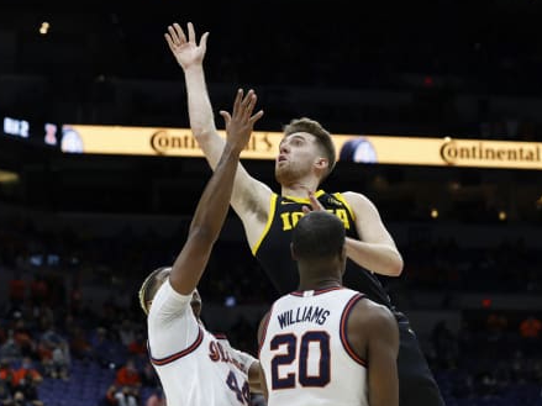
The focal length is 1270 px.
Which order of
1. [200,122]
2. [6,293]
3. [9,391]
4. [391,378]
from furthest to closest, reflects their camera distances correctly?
[6,293], [9,391], [200,122], [391,378]

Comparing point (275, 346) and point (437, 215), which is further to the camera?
point (437, 215)

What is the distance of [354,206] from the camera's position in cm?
567

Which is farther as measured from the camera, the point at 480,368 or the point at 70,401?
the point at 480,368

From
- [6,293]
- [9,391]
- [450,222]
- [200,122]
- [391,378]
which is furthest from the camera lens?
[450,222]

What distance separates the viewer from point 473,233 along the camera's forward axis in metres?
33.1

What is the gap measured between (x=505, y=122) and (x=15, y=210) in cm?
1207

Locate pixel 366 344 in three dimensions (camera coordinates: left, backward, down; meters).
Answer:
(-0.33, -4.46, 0.50)

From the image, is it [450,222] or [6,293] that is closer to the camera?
[6,293]

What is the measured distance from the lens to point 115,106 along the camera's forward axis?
2969 centimetres

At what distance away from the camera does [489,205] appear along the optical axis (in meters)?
34.9

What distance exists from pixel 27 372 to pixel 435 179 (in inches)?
640

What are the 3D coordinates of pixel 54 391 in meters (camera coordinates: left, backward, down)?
(3.50, -20.49, 3.06)

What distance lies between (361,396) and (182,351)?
3.67ft

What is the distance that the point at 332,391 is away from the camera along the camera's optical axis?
445cm

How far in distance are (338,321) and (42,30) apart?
31114 millimetres

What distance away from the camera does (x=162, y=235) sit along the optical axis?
31738 mm

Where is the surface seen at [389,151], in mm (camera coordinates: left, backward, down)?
(-2751, -29387, -1204)

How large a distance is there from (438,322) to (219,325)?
5.16 m

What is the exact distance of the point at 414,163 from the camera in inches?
1161

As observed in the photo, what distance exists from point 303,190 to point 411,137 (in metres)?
24.3

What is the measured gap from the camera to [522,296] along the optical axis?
3076cm

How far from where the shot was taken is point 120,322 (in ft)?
86.9
